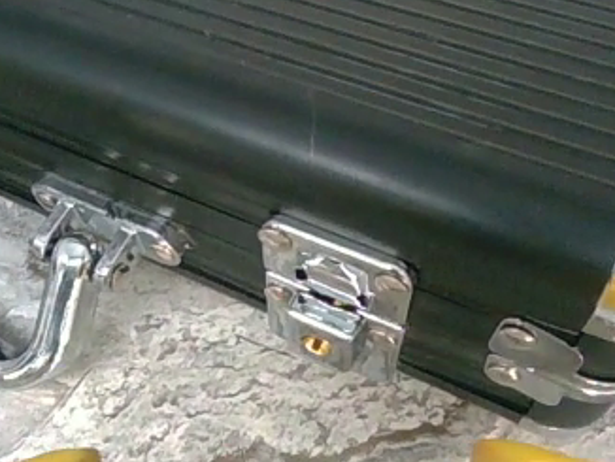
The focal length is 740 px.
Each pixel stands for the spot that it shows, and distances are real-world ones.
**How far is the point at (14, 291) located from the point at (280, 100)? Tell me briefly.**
Looks like 8.9cm.

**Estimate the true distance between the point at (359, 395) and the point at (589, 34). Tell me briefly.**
Best guess: 8.4cm.

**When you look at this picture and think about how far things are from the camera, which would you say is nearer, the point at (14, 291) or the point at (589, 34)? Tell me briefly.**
The point at (589, 34).

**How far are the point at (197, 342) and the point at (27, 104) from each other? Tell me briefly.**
6.4cm or so.

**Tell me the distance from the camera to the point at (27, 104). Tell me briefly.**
13.3cm or so.

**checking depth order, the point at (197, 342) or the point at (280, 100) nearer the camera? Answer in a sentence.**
The point at (280, 100) is closer.

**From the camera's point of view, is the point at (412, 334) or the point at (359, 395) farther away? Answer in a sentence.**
It's the point at (359, 395).

